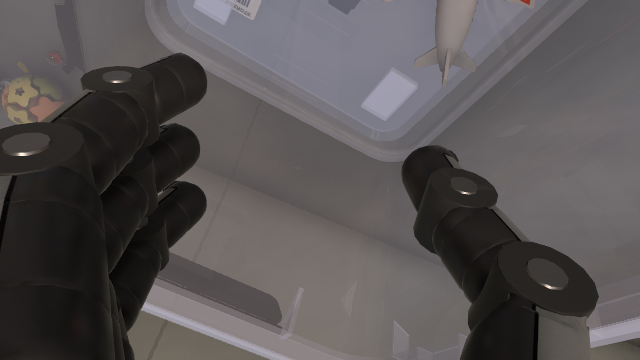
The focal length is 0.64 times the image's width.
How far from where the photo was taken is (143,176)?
4.35 inches

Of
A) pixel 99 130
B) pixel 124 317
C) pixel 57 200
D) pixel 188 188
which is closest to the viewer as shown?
pixel 57 200

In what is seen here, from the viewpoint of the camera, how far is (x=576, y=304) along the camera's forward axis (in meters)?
0.084

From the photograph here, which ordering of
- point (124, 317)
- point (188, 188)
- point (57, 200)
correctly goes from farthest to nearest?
1. point (188, 188)
2. point (124, 317)
3. point (57, 200)

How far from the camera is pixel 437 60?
1.030ft

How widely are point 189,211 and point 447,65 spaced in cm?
23.1

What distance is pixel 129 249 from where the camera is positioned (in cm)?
11.6

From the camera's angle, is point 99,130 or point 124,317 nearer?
point 99,130

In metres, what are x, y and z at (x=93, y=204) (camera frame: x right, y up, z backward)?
(-0.037, -0.004, -0.068)

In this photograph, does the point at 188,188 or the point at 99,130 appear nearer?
the point at 99,130

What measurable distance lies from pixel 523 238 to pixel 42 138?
10.5 cm

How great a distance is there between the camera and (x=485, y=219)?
4.12 inches

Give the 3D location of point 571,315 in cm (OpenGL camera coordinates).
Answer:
(5.0, -2.7, -8.2)

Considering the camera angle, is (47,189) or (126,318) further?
(126,318)

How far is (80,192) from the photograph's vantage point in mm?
66

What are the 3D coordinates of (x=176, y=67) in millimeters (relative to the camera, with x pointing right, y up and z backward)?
(-39, 31, -112)

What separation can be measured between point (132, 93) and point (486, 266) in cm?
9.2

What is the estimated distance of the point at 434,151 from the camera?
0.132 m

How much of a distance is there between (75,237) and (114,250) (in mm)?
39

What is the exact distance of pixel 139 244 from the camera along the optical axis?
0.388ft

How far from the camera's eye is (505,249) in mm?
95

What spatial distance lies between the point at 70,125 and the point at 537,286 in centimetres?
9.9

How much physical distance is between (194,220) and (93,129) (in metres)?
0.064
